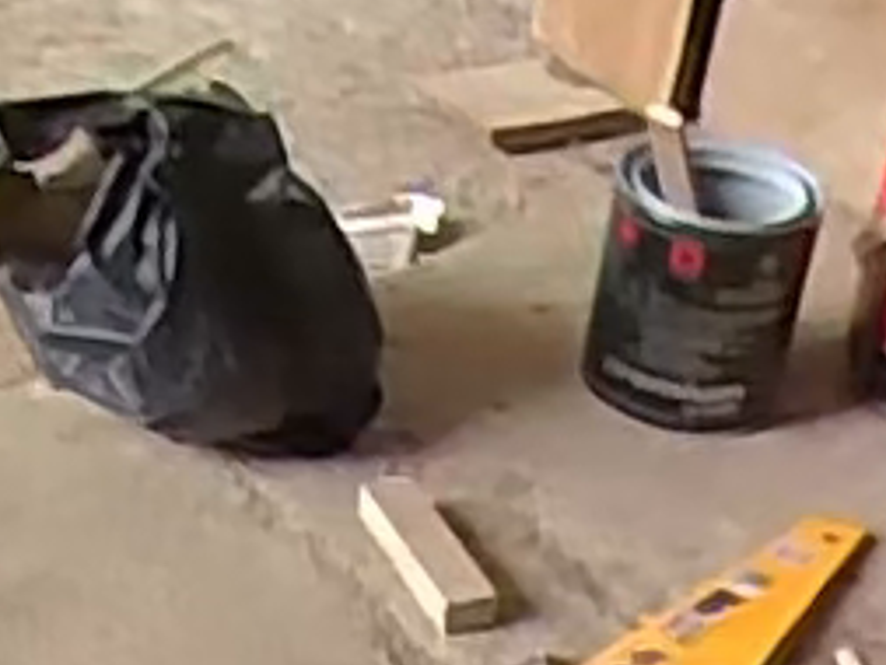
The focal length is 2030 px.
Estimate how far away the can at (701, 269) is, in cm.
108.6
